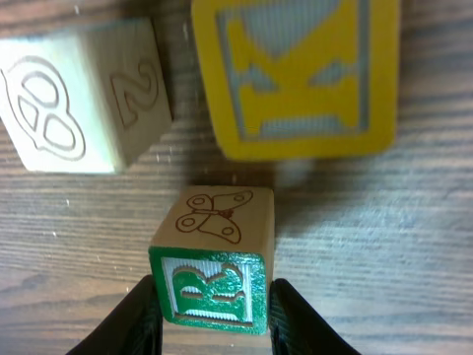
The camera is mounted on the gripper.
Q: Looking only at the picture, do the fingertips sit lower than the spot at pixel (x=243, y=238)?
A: yes
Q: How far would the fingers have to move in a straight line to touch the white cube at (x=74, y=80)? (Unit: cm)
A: 7 cm
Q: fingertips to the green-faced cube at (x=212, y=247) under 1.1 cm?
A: no
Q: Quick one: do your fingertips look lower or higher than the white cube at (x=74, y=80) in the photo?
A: lower
